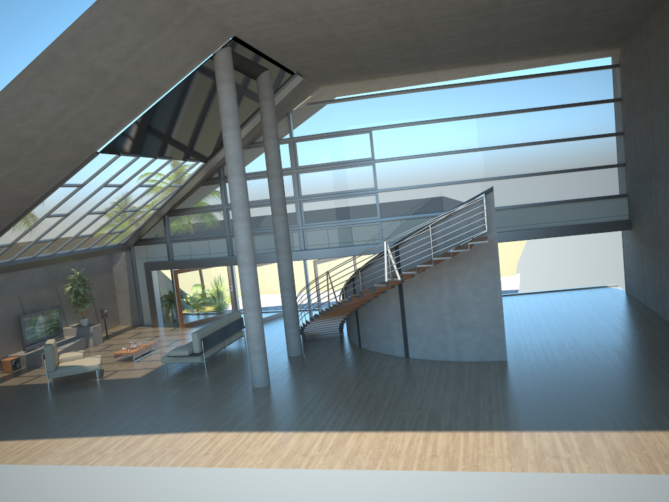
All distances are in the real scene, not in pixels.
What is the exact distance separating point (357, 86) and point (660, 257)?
9.68 m

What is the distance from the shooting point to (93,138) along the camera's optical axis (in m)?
11.8

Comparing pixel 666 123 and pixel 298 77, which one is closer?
pixel 666 123

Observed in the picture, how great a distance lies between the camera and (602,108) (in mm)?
16744

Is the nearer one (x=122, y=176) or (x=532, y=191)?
(x=122, y=176)

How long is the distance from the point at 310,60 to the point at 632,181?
9.53 meters

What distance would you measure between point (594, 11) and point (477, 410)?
886cm

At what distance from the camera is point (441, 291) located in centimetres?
1239

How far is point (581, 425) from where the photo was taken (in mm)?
8588

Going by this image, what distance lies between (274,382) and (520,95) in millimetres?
10893

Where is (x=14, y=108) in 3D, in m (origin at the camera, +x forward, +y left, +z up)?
(9.24, 5.11, 2.28)

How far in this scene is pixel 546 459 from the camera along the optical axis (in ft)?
25.1

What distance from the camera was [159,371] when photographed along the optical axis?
14165mm

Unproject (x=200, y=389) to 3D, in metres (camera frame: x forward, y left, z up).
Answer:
(12.37, 2.87, -2.95)

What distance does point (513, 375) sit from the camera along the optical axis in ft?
36.5

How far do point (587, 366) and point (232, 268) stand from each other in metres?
11.3

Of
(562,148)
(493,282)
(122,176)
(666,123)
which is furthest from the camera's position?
(562,148)

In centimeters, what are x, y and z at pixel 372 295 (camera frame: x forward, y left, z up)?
(1286, -85, -99)

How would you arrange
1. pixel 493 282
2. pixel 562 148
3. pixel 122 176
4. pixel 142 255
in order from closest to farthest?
pixel 493 282
pixel 122 176
pixel 562 148
pixel 142 255

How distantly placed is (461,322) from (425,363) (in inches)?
46.9

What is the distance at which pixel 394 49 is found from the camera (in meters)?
13.8

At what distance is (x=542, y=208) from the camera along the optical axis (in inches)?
672

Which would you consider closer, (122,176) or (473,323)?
(473,323)
